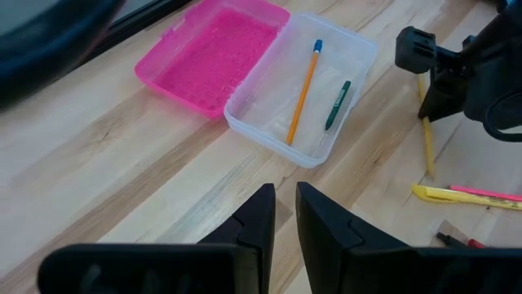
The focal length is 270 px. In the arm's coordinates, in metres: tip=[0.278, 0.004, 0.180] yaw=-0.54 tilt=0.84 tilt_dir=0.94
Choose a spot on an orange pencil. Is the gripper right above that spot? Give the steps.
Orange pencil: pixel (318, 47)
Spot straight below the gripper: (255, 252)
Offset right in the picture ≈ 0.089 m
Offset up in the picture ≈ 0.288 m
Picture right, in the arm's axes = (cos(yaw), sin(yaw)) = (cos(-0.54), sin(-0.54)) = (0.858, -0.514)
Picture up, in the arm's axes = (-sin(yaw), cos(yaw)) = (0.514, 0.858)
Move = offset right × picture right + offset up × picture up = 0.089 × (0.858, -0.514) + 0.288 × (0.514, 0.858) = (0.224, 0.201) m
Goal = tip + move = (0.278, 0.004) + (0.224, 0.201) = (0.502, 0.205) m
Length of the move = √(0.224² + 0.201²) = 0.301 m
Lined up (within 0.02 m)? 0.301 ≥ 0.02, so no
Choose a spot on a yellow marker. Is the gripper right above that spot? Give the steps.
Yellow marker: pixel (435, 195)
Spot straight below the gripper: (255, 252)
Offset right in the picture ≈ 0.210 m
Offset up in the picture ≈ 0.063 m
Picture right, in the arm's axes = (cos(yaw), sin(yaw)) = (cos(-0.54), sin(-0.54)) = (0.858, -0.514)
Picture up, in the arm's axes = (-sin(yaw), cos(yaw)) = (0.514, 0.858)
Move = offset right × picture right + offset up × picture up = 0.210 × (0.858, -0.514) + 0.063 × (0.514, 0.858) = (0.213, -0.054) m
Goal = tip + move = (0.278, 0.004) + (0.213, -0.054) = (0.491, -0.050) m
Length of the move = √(0.213² + (-0.054)²) = 0.220 m
Lined up (within 0.02 m)? 0.220 ≥ 0.02, so no
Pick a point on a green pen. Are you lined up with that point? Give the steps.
Green pen: pixel (345, 89)
Spot straight below the gripper: (255, 252)
Offset right in the picture ≈ 0.120 m
Offset up in the picture ≈ 0.212 m
Picture right, in the arm's axes = (cos(yaw), sin(yaw)) = (cos(-0.54), sin(-0.54)) = (0.858, -0.514)
Picture up, in the arm's axes = (-sin(yaw), cos(yaw)) = (0.514, 0.858)
Move = offset right × picture right + offset up × picture up = 0.120 × (0.858, -0.514) + 0.212 × (0.514, 0.858) = (0.212, 0.120) m
Goal = tip + move = (0.278, 0.004) + (0.212, 0.120) = (0.490, 0.124) m
Length of the move = √(0.212² + 0.120²) = 0.244 m
Lined up (within 0.02 m)? 0.244 ≥ 0.02, so no
